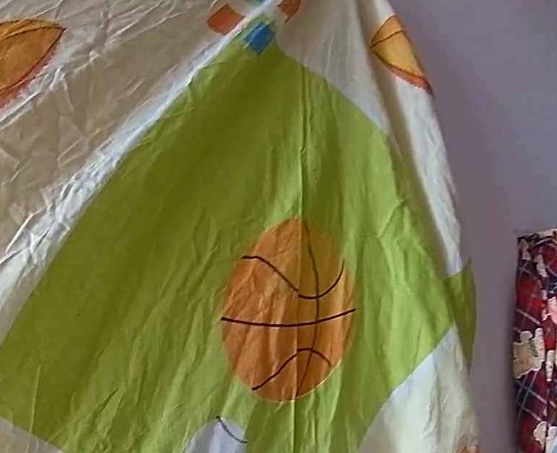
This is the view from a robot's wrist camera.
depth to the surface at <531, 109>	27 in
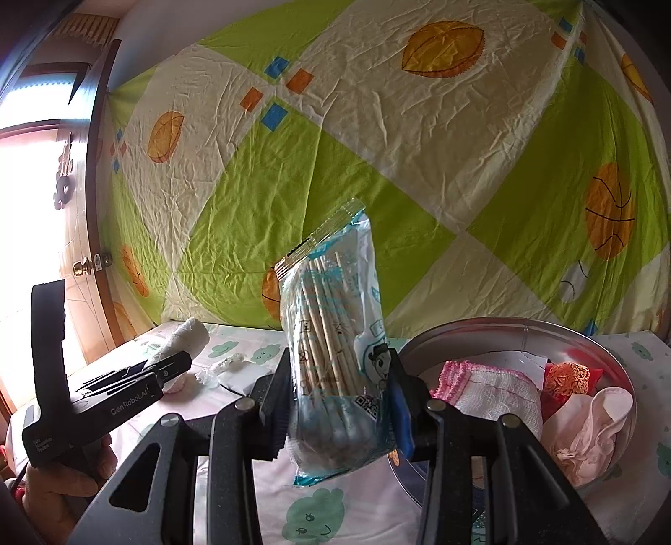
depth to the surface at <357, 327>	4 in
